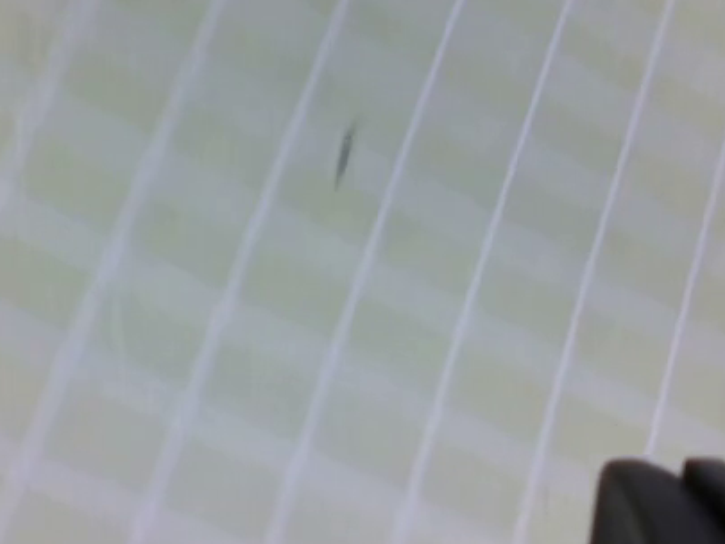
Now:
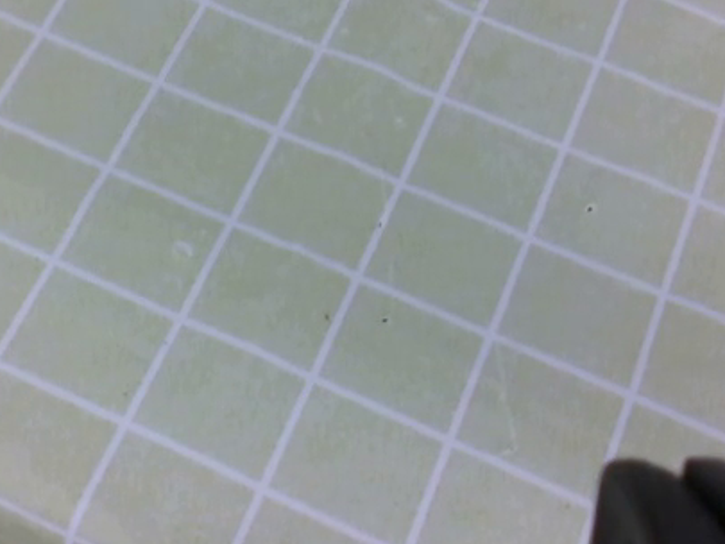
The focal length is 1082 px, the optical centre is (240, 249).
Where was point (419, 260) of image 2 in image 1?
[53, 199]
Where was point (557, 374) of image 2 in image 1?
[167, 302]
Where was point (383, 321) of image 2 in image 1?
[17, 256]
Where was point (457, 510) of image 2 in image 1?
[72, 423]
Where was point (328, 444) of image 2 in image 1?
out of view
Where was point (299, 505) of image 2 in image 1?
out of view
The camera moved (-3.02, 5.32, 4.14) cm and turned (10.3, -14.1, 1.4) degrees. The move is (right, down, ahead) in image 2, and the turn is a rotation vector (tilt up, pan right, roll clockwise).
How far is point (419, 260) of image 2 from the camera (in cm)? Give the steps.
Match in image 1: (53, 199)
Lens distortion: small
Without the rotation = (53, 199) rotated by (-10.3, 14.1, -1.4) degrees = (323, 396)
Shift in y = 396 - 260 = 136 px
Pixels from centre = 396 - 249 = 147 px
Depth = (focal length × move down - pixels from centre × move ahead) / shift = (1082 × 5.32 - 147 × 4.14) / 136 = (5756.24 - 608.58) / 136 = 5147.66 / 136 = 37.9 cm
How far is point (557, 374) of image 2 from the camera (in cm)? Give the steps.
Match in image 1: (167, 302)
Lens distortion: small
Without the rotation = (167, 302) rotated by (-10.3, 14.1, -1.4) degrees = (442, 503)
Shift in y = 503 - 374 = 129 px
Pixels from centre = 503 - 249 = 254 px
Depth = (focal length × move down - pixels from centre × move ahead) / shift = (1082 × 5.32 - 254 × 4.14) / 129 = (5756.24 - 1051.56) / 129 = 4704.68 / 129 = 36.5 cm
